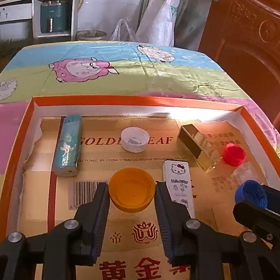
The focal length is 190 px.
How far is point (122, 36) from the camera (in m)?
1.074
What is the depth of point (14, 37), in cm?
135.0
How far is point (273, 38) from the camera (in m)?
0.456
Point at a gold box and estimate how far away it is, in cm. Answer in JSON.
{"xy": [200, 150], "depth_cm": 19.8}
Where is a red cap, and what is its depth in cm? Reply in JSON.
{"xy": [233, 154], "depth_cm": 20.8}
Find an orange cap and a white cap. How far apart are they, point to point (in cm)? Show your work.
Orange cap: at (132, 188), depth ≈ 12.1 cm
White cap: at (133, 139), depth ≈ 20.2 cm
Difference in the image plane ≈ 3.2 cm
Depth difference = 20.2 - 12.1 = 8.1 cm
Distance = √(difference in the image plane² + depth difference²) = √(3.2² + 8.1²) = 8.7 cm
